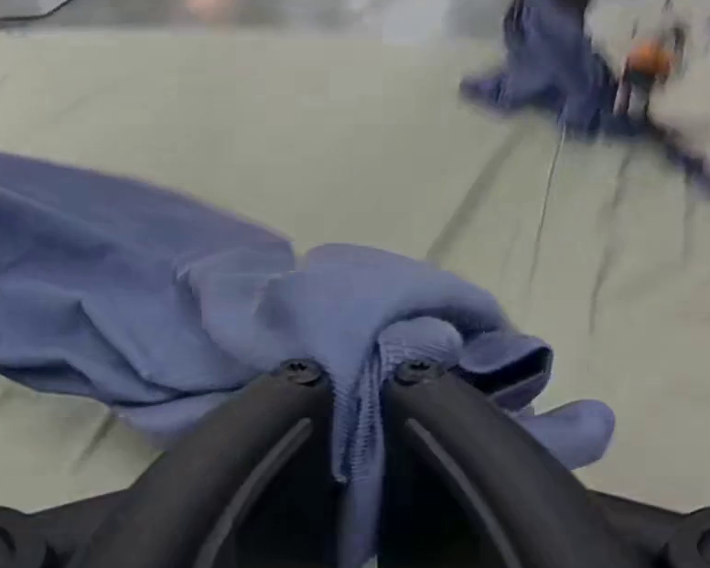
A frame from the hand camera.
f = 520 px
Estimate the distance between the camera and the point at (x=699, y=0). (Unit: m) Number only.
0.531
For this image, determine the depth of the point at (x=103, y=103). (Unit: m) Number only.
0.778
The point at (x=223, y=183) to the point at (x=567, y=235), how far, in m? Number only.
0.398
Camera distance of the point at (x=148, y=67), in m? Number only.
0.846
Can you see whether the point at (x=242, y=432) or the point at (x=503, y=300) is farther from the camera?
point at (x=503, y=300)
